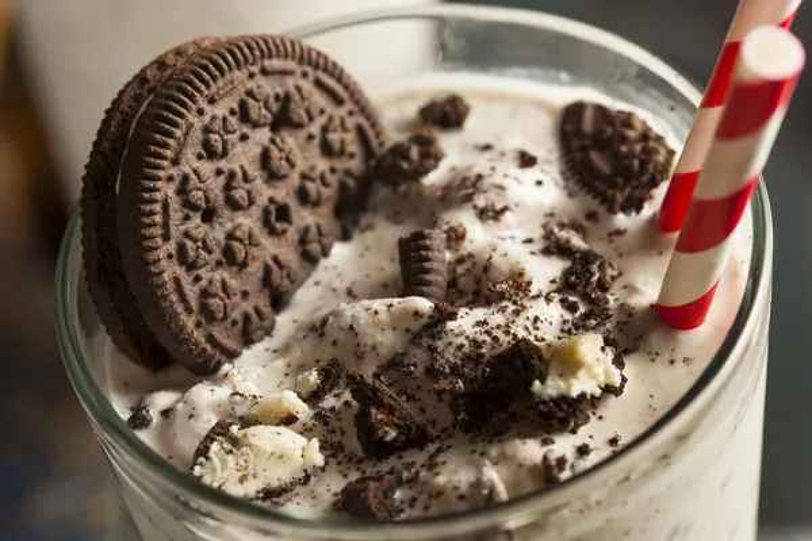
which of the chocolate cookie crumb at pixel (613, 156) and the broken cookie piece at pixel (501, 384) does the camera see from farther away
chocolate cookie crumb
Which object lies further away from the lens, the red and white striped straw at pixel (730, 172) or the whole cookie at pixel (240, 191)?
whole cookie
closest to cam between the spot at pixel (341, 379) and the spot at pixel (156, 37)?
spot at pixel (341, 379)
How far back from the lens is the spot at pixel (470, 249), in millimeters? Leave out the unit.
210
distance from the whole cookie at pixel (240, 191) to the broken cookie piece at pixel (501, 384), in millimeters? Leave out the unit.
46
In this image, is the spot at pixel (163, 85) over 300 millimeters away from the camera? (Y/N)
N
